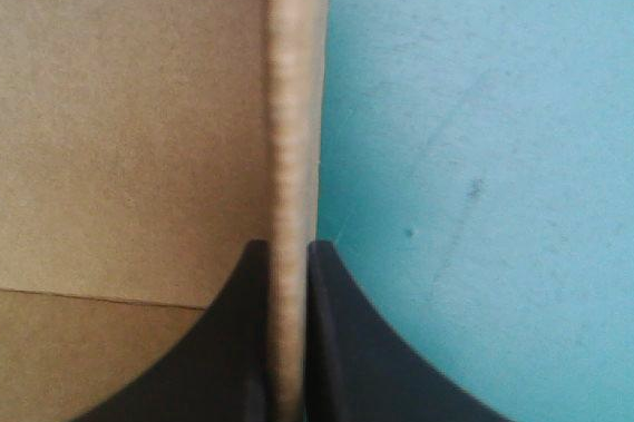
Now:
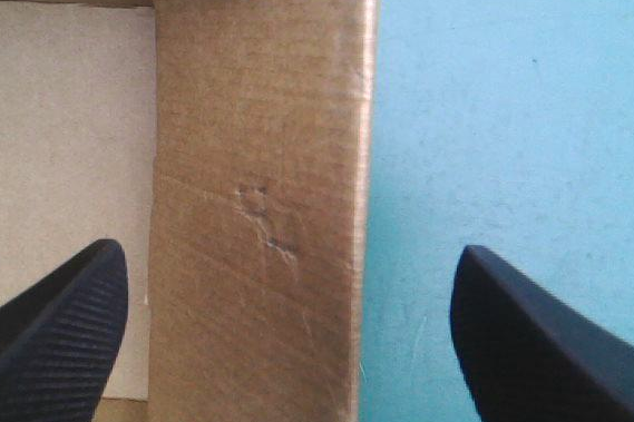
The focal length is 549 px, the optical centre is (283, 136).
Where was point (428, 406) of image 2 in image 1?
[342, 187]
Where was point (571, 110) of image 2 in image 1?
out of view
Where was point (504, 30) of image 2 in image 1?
out of view
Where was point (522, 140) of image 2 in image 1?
out of view
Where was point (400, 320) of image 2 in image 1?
[331, 110]
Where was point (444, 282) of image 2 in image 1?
[374, 82]
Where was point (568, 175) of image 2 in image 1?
[503, 0]
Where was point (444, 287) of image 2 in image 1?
[374, 87]
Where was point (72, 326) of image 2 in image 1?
on the gripper
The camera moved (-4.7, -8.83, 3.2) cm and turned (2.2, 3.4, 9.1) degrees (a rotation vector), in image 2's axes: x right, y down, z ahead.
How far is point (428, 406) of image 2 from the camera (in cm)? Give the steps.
Same point in image 1: (342, 187)
Lens distortion: small
With the camera's turn undone = (342, 187) rotated by (-2.2, -3.4, -9.1) degrees = (318, 201)
Shift in y = 201 − 406 = -205 px
Pixels from centre = 201 − 136 = 65 px
Depth = (focal length × move down − pixels from centre × move ahead) / shift = (549 × (-8.83) − 65 × 3.2) / (-205) = (-4847.67 − 208) / (-205) = -5055.67 / (-205) = 24.7 cm
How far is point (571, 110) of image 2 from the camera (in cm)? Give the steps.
Same point in image 1: out of view, so can't triangulate
Estimated depth ≈ 24.9 cm
